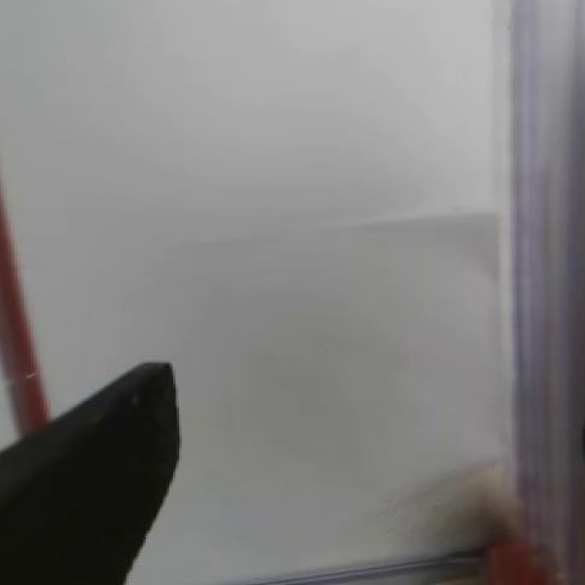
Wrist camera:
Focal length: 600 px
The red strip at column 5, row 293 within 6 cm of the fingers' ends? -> no
